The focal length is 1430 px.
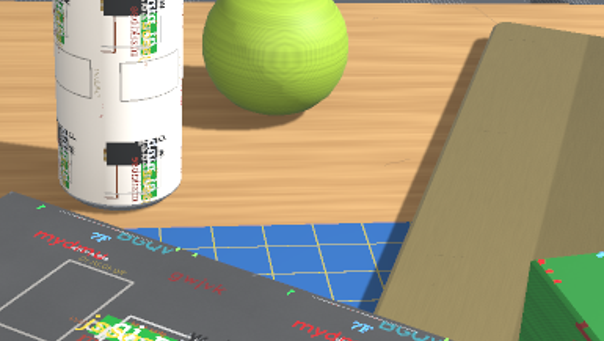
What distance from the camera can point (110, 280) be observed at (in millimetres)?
466

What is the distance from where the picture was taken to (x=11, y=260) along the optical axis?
0.474 m

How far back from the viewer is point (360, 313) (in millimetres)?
456

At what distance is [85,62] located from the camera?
1.942ft

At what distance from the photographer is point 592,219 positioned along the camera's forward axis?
0.616 m

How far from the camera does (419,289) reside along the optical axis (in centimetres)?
55.9
